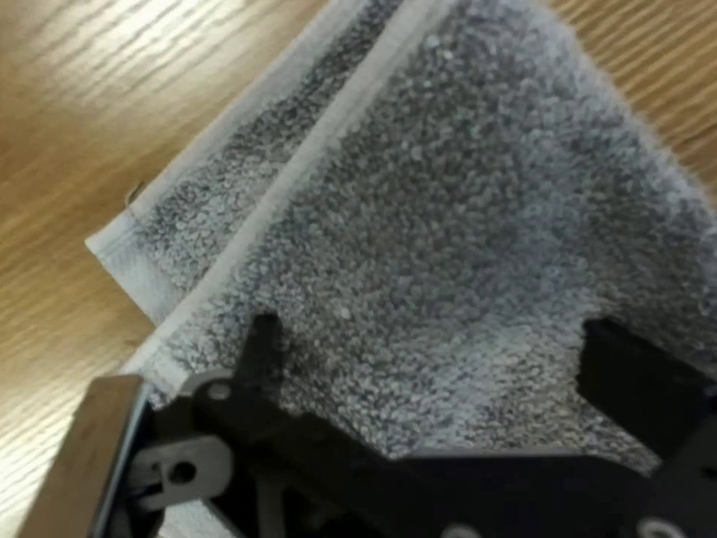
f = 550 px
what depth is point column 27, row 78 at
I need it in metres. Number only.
0.157
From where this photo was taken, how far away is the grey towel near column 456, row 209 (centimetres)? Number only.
14.6
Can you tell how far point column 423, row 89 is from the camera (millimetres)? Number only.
138
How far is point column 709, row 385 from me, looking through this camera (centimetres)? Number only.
11.5
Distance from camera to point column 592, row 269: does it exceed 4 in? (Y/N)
Y
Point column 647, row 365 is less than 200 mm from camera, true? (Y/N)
Y
